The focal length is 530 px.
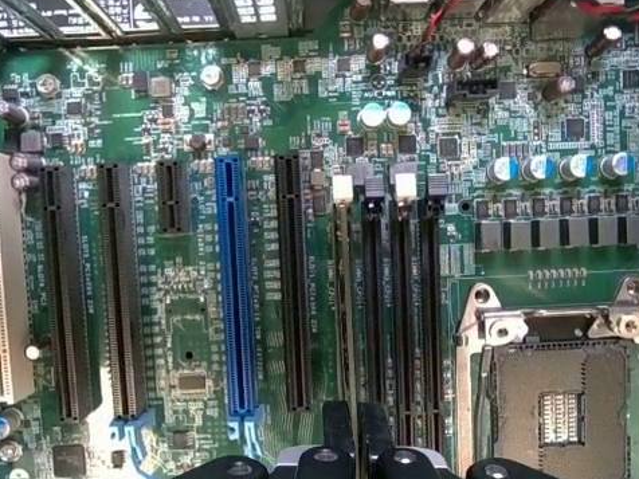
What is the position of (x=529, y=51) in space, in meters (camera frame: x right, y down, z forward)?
(0.076, -0.068, 0.194)

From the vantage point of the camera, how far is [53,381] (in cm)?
19.1

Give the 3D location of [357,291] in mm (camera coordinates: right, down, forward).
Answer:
(14, 19, 191)

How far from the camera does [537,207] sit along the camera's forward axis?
7.62 inches

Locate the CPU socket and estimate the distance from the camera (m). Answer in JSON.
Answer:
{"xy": [563, 411], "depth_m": 0.193}

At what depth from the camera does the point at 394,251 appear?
190mm

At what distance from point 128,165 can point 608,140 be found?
174mm

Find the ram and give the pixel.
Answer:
[349,332]

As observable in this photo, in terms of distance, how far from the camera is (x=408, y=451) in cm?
11.5

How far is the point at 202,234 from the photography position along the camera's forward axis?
192 millimetres

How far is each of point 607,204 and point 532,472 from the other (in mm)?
128

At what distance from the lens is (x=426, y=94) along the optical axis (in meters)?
0.193

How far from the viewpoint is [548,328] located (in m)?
0.193

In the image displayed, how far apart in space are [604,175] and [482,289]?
2.37 inches

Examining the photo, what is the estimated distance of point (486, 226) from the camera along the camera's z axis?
18.8 cm

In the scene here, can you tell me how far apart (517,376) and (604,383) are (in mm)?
33
